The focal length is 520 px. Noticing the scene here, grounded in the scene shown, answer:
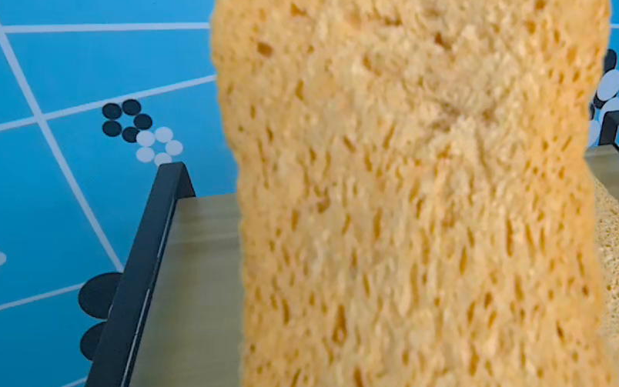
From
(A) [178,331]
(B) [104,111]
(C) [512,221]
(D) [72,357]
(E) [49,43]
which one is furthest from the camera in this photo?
(D) [72,357]

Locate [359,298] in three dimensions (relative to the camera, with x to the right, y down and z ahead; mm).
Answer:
(7, 13, 67)

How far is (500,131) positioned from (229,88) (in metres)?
0.04

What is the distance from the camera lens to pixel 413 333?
0.06 meters

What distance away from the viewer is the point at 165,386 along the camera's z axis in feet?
0.77

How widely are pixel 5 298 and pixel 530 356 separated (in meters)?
0.57

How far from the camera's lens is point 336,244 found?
0.226 ft

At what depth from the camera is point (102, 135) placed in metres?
0.50

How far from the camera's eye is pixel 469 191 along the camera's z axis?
0.212ft

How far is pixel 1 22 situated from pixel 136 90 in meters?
0.09

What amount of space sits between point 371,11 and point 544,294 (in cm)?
4.2

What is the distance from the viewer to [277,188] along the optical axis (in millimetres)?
74

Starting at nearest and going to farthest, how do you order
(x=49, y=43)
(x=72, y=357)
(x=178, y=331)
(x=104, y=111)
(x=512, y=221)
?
1. (x=512, y=221)
2. (x=178, y=331)
3. (x=49, y=43)
4. (x=104, y=111)
5. (x=72, y=357)

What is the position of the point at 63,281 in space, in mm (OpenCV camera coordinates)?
(-221, 80, 558)

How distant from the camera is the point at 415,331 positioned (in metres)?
0.06

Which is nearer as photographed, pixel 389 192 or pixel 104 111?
pixel 389 192

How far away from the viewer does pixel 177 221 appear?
327mm

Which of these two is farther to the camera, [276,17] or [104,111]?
[104,111]

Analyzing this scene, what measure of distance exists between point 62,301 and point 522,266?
1.881ft

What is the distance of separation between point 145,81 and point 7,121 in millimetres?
103

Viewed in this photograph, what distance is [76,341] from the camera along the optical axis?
0.59m

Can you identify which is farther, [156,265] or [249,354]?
[156,265]

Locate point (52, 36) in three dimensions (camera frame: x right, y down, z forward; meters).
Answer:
(-0.184, -0.109, 0.454)
